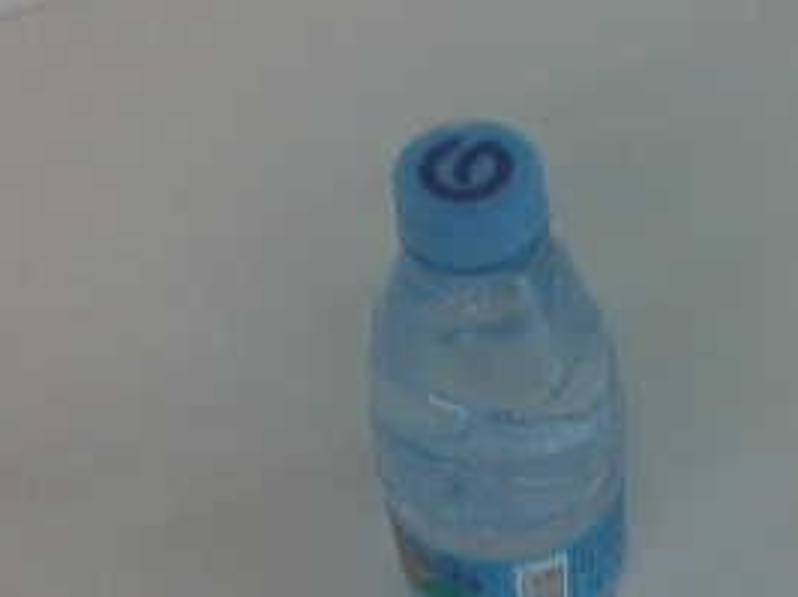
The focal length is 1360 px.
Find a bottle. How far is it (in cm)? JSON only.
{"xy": [493, 364], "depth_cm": 29.4}
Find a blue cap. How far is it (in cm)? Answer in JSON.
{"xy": [466, 178], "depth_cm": 27.9}
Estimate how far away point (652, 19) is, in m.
0.595
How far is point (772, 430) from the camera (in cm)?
44.0
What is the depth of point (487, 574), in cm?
34.6
